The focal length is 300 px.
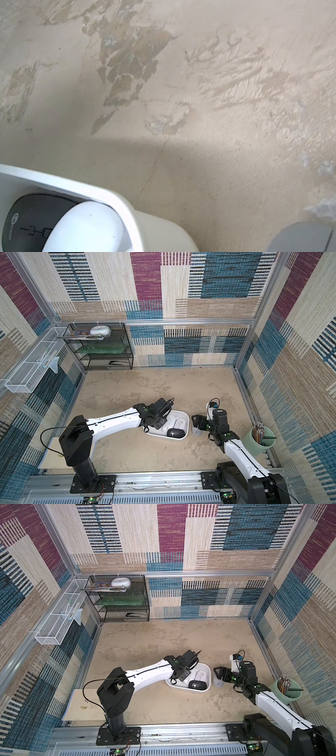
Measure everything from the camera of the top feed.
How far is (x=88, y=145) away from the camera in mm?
322

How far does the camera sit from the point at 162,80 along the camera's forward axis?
279 millimetres

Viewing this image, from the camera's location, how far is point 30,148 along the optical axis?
0.399 m

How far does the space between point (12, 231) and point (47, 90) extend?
0.581 feet

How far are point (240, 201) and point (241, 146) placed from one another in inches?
1.40

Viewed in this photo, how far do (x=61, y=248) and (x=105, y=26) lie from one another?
237 millimetres

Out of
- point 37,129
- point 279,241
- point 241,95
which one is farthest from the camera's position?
point 37,129

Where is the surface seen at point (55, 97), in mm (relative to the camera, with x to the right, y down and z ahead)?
(-123, -28, 399)

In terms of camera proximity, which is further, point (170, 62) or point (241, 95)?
point (170, 62)

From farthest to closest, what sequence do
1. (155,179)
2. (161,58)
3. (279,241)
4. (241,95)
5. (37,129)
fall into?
(37,129) > (161,58) > (155,179) > (241,95) > (279,241)

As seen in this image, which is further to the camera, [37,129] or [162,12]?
[37,129]

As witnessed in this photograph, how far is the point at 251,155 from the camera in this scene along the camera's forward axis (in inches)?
7.55

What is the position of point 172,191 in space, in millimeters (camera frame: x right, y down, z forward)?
(5, 46, 228)

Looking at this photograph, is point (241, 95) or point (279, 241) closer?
point (279, 241)

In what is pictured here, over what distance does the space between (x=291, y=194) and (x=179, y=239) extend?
0.070m

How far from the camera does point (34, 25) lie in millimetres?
517

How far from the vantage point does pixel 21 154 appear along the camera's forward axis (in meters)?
0.406

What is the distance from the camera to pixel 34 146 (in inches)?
15.42

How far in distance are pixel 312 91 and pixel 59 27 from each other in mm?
371

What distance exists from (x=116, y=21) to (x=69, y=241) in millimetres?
230

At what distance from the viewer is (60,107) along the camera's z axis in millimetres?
384

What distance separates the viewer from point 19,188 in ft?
0.981

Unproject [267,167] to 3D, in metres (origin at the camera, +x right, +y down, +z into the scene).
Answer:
(0.063, 0.024, 0.180)
